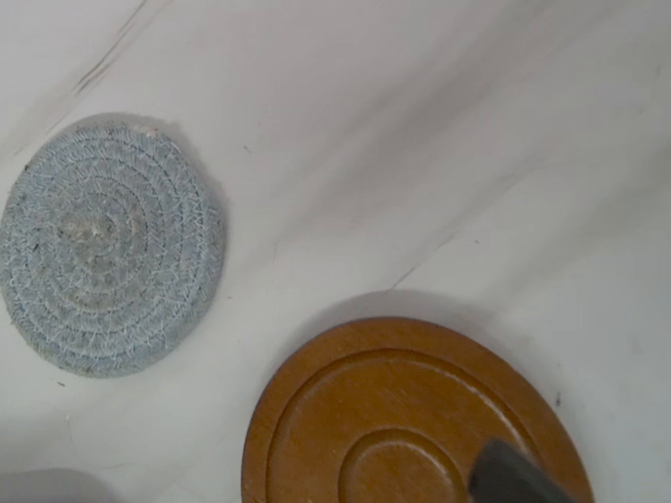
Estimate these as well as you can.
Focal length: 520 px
> Is the spot at pixel column 405, row 65 more than 50 cm from where the picture was taken? Answer yes or no.
No
> Range to the spot at pixel column 284, row 200 (cm)?
21.1
> Please tell me the depth of the spot at pixel column 456, row 130 as seen from the camera. Use cm.
20.7
> Depth reading at the spot at pixel column 49, row 274 (cm)?
21.5
